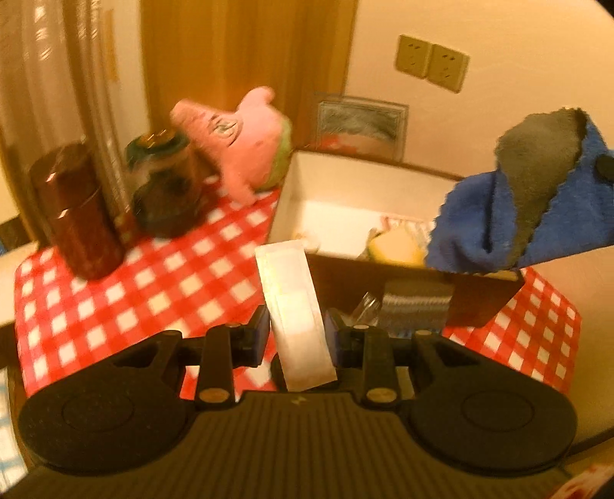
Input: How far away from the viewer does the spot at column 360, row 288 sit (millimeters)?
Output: 320
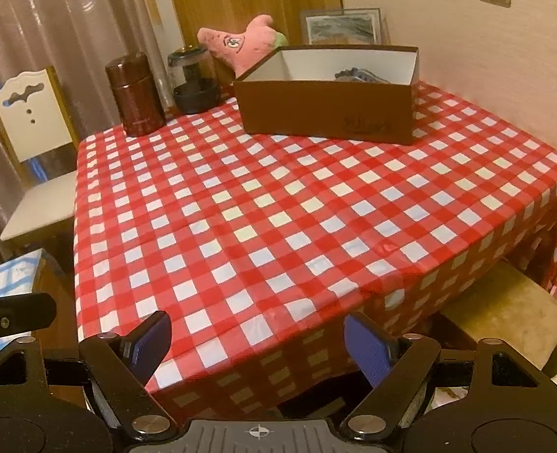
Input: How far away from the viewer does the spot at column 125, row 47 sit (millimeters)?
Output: 1470
